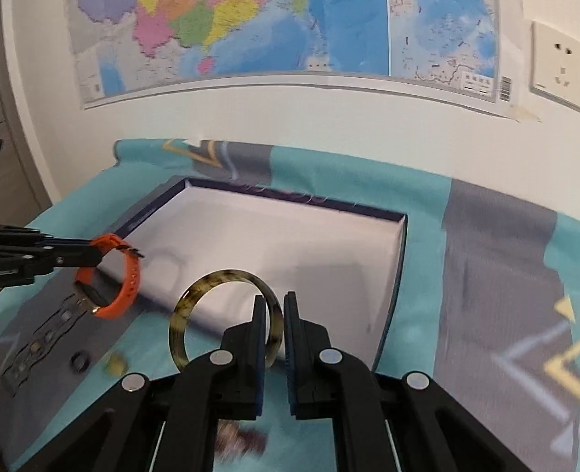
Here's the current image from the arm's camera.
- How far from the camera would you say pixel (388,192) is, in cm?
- roughly 34.7 cm
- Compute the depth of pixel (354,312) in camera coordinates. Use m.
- roughly 0.226 m
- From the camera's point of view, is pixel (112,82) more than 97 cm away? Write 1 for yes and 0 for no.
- 0
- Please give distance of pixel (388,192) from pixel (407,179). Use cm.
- roughly 3.1 cm
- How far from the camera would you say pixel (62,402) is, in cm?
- roughly 14.9 cm
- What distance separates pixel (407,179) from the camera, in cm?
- roughly 33.0 cm
